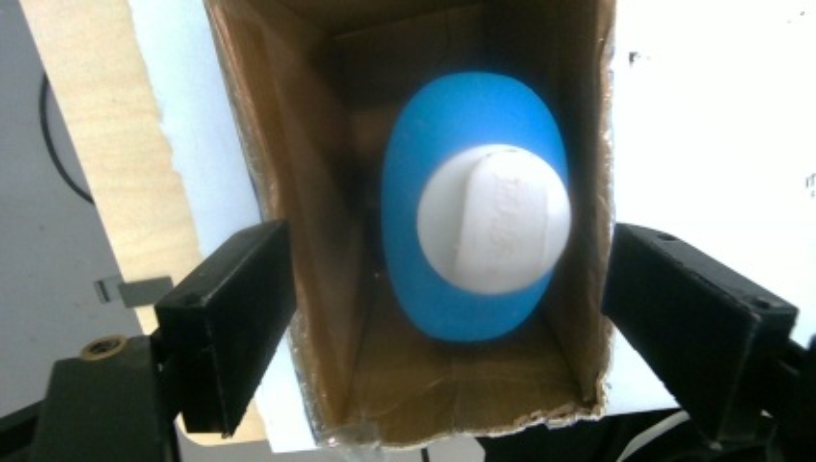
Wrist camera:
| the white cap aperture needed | 31 mm |
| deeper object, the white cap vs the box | the box |
